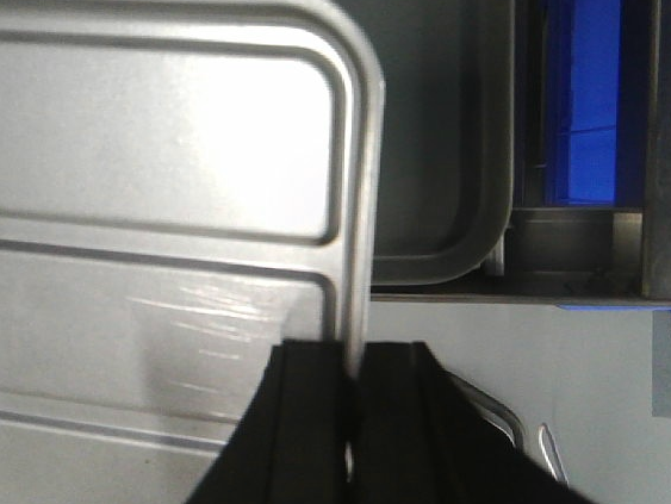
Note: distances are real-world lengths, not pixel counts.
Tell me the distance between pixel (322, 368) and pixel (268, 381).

1.0 centimeters

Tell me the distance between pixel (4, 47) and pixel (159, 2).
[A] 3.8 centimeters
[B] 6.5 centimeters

A

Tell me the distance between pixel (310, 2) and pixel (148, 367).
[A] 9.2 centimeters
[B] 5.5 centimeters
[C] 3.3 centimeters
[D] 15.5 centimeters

A

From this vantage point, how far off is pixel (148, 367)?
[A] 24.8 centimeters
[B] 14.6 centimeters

B

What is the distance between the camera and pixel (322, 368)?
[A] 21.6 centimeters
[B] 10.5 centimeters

B

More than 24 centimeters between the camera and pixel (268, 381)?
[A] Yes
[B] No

B

